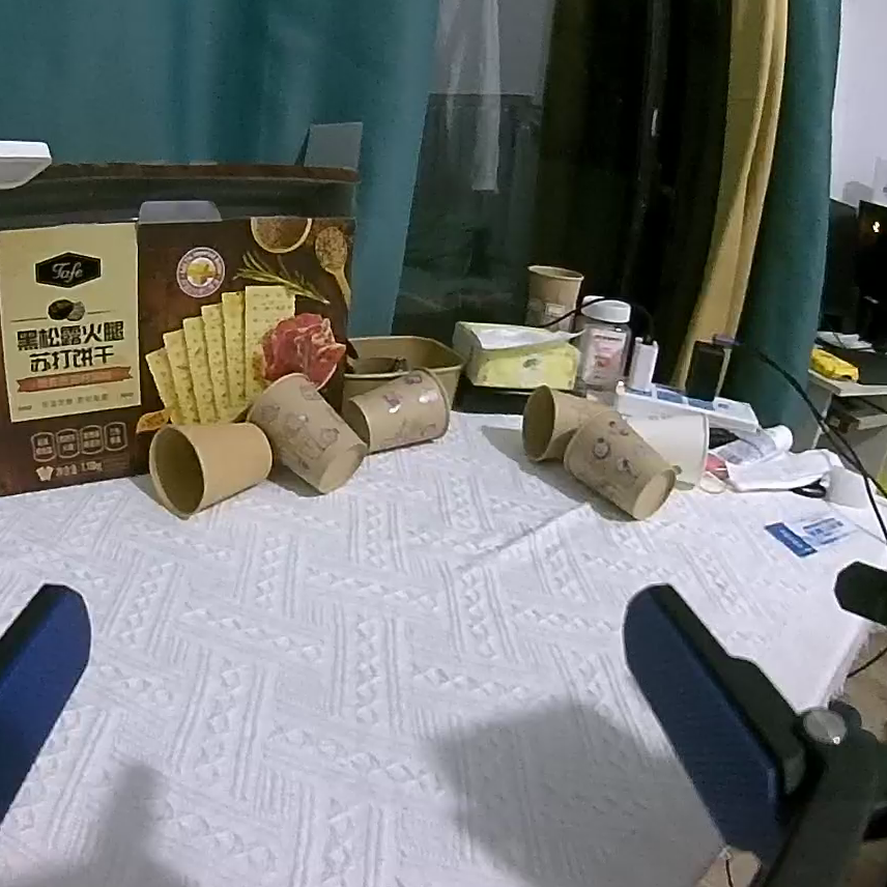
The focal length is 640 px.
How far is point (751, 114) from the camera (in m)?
0.91
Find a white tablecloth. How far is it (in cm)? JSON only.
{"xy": [363, 684], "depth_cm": 33.6}
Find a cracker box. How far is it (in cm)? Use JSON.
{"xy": [166, 321], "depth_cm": 49.4}
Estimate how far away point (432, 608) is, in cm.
40.3
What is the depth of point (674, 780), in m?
0.27
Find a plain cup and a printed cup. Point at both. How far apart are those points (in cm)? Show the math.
Plain cup: at (207, 466), depth ≈ 45.7 cm
Printed cup: at (308, 430), depth ≈ 51.2 cm
Difference across the image ≈ 7.4 cm
Depth difference = 51.2 - 45.7 = 5.5 cm
Straight-line distance = sqrt(difference across the image^2 + depth difference^2) = sqrt(7.4^2 + 5.5^2) = 9.2 cm
